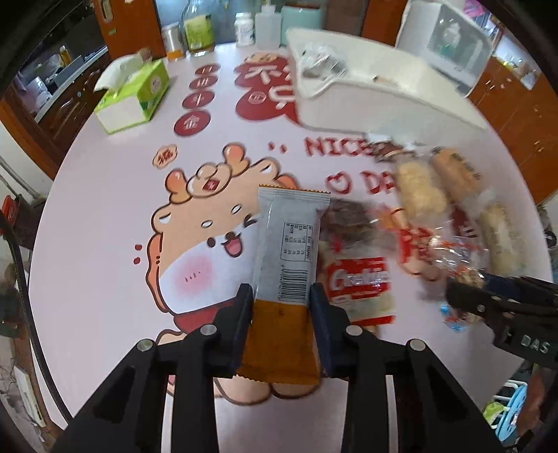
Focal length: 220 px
Which of point (x=346, y=360) and point (x=315, y=206) is at the greater distance from the camera?
[a] point (x=346, y=360)
[b] point (x=315, y=206)
b
How much further from the camera does point (x=376, y=145) appear to be than point (x=411, y=181)?
[a] 1.7 centimeters
[b] 3.6 centimeters
[c] 8.0 centimeters
b
So how much further back is point (x=433, y=342) than point (x=232, y=317), then?
[a] 2.4 centimeters
[b] 7.3 centimeters
[c] 3.5 centimeters
[d] 5.0 centimeters
b
What depth would a depth sensor at the camera report for point (x=393, y=236)?
[a] 11.0 centimeters
[b] 16.8 centimeters
b
How far apart are point (x=433, y=342) and point (x=315, y=206) in real space, point to point?
[a] 6.8 centimeters
[b] 4.1 centimeters
[c] 18.8 centimeters
[d] 11.3 centimeters
c
